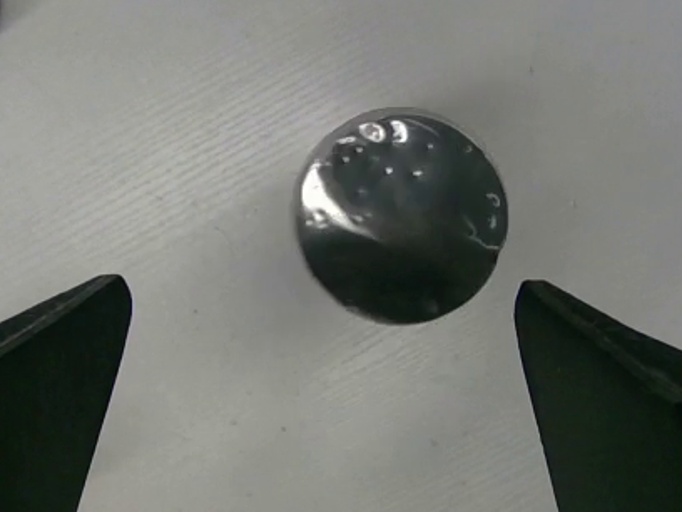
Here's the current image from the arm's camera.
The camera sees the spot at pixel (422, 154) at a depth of 6.5 inches.
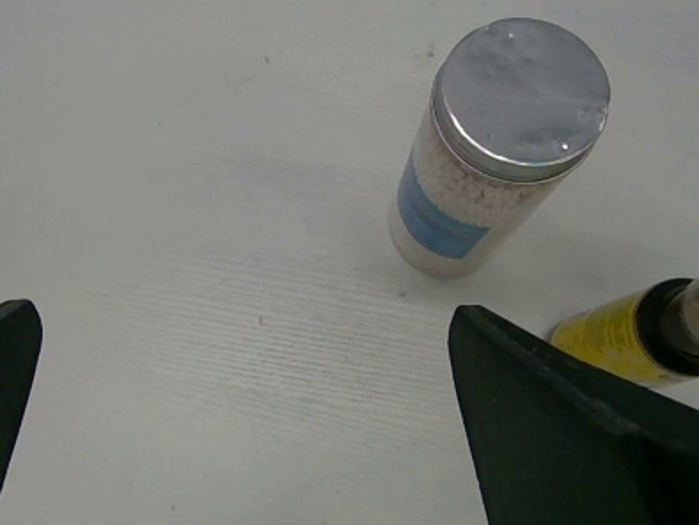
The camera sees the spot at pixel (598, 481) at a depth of 3.5 inches.
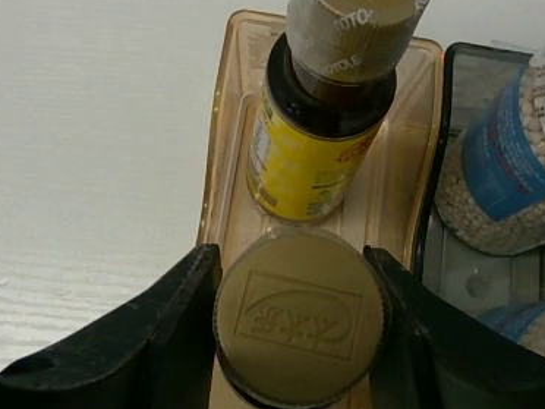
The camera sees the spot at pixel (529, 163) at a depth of 6.9 inches.
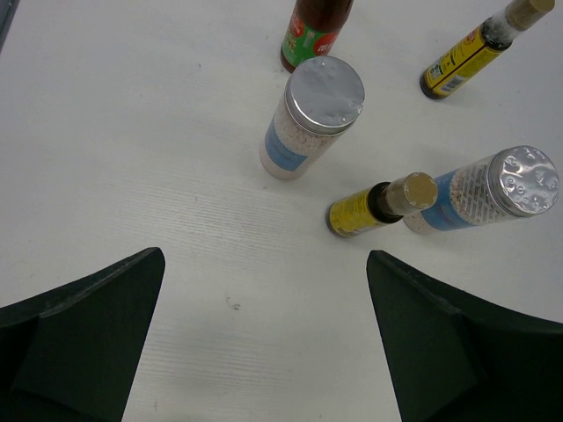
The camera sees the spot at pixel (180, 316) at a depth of 13.4 inches.
